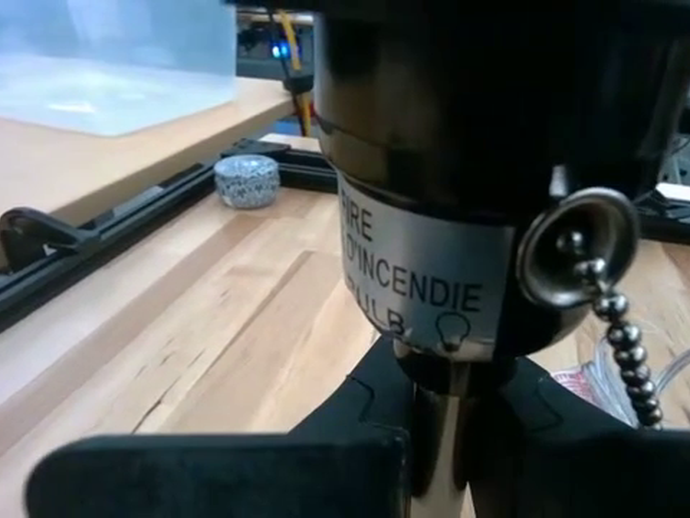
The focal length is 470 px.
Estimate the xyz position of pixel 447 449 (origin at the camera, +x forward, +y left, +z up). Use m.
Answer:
(0.075, -0.017, -0.032)

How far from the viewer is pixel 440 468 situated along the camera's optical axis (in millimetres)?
77

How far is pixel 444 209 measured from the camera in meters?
0.053

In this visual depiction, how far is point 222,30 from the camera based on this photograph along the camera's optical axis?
61.6 centimetres

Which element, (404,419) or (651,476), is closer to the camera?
(651,476)

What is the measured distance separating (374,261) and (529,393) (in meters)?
0.031

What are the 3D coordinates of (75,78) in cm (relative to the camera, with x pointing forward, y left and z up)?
(53.9, 29.2, 19.7)

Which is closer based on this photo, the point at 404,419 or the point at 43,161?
the point at 404,419

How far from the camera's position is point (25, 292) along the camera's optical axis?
307 mm

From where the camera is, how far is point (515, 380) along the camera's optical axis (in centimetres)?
7.1

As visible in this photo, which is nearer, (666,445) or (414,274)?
(666,445)

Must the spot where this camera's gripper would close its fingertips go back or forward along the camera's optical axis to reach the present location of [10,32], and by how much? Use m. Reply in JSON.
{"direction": "forward", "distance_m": 0.409}

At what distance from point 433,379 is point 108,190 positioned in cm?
38.5

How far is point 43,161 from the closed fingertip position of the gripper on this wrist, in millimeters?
429

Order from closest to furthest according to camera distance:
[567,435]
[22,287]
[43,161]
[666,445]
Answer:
[666,445]
[567,435]
[22,287]
[43,161]

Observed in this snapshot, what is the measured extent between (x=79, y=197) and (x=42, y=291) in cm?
8.5

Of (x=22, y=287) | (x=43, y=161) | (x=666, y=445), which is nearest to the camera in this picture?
(x=666, y=445)

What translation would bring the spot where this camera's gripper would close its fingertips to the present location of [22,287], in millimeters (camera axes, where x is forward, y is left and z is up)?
(199, 219, 3)

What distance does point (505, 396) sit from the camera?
0.067m

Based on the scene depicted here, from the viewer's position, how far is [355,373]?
0.076 meters

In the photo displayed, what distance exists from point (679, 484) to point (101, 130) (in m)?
0.541

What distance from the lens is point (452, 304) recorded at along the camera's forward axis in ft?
0.191

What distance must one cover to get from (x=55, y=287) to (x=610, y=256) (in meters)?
0.349

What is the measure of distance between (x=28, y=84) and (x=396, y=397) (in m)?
0.634

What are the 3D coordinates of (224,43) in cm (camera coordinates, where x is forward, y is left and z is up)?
(62.7, 15.5, 28.1)

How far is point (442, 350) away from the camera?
0.204 ft
